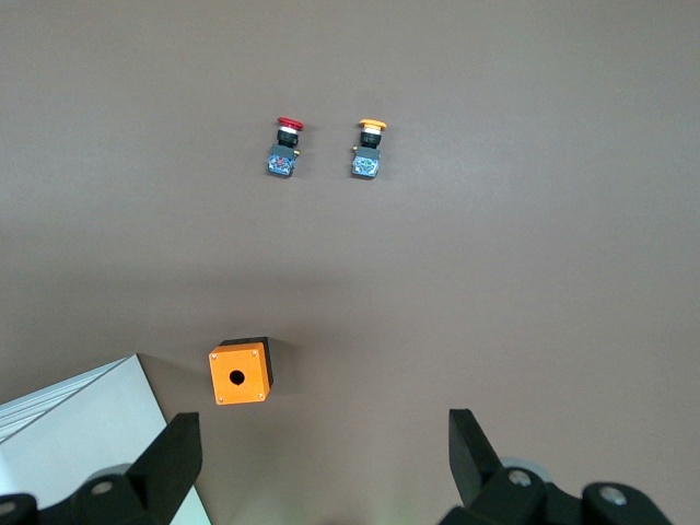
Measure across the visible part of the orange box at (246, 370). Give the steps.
True span ≈ 8.2 cm
Edges: (211, 374), (270, 368)
Apparent span = √((270 − 211)² + (374 − 368)²) = 59 px
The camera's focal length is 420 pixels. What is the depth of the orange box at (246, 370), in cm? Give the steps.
Depth = focal length × true span ÷ apparent span = 420 × 8.2 ÷ 59 = 58.4 cm
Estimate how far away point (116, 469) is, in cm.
52.9
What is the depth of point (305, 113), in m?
0.61
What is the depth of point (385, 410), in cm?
66.8
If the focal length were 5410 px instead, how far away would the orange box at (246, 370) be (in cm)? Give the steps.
Depth = focal length × true span ÷ apparent span = 5410 × 8.2 ÷ 59 = 751.9 cm
